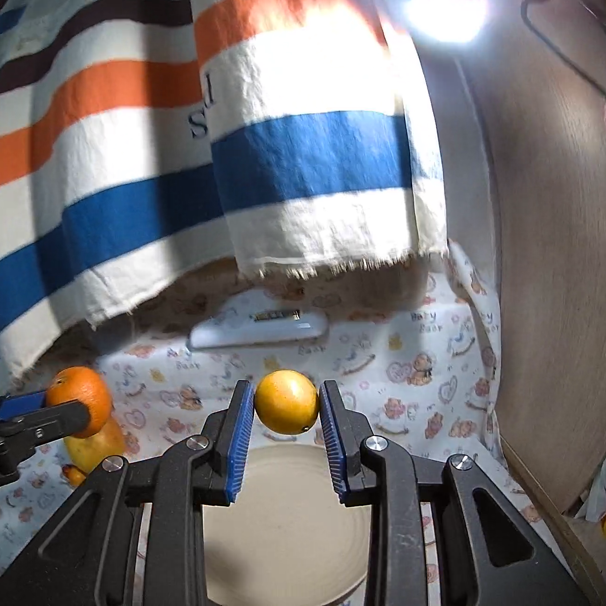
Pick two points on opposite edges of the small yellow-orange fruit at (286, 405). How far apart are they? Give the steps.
Actual size ≈ 2.8 cm
Opposite edges: (286, 369), (286, 434)
Apparent size = 434 − 369 = 65 px
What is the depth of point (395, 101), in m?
0.163
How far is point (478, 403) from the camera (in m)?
0.289
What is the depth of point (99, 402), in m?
0.145
